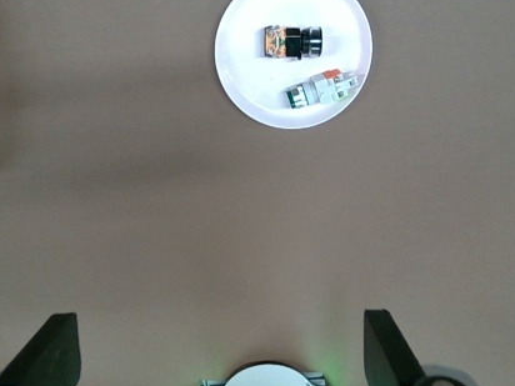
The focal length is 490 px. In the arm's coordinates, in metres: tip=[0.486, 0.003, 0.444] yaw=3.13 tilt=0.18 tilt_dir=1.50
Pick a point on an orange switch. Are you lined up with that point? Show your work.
Orange switch: pixel (291, 43)
Going straight down, the gripper lands at: (243, 88)
Offset right in the picture ≈ 0.055 m
Offset up in the picture ≈ 0.056 m
Picture right, in the arm's axes = (cos(yaw), sin(yaw)) = (cos(3.13), sin(3.13)) = (-1.000, 0.012)
Picture up, in the arm's axes = (-sin(yaw), cos(yaw)) = (-0.012, -1.000)
Move = offset right × picture right + offset up × picture up = 0.055 × (-1.000, 0.012) + 0.056 × (-0.012, -1.000) = (-0.056, -0.055) m
New position = tip + move = (0.486, 0.003) + (-0.056, -0.055) = (0.430, -0.052) m
Length of the move = √((-0.056)² + (-0.055)²) = 0.078 m
Lined up (within 0.02 m)? 0.078 ≥ 0.02, so no
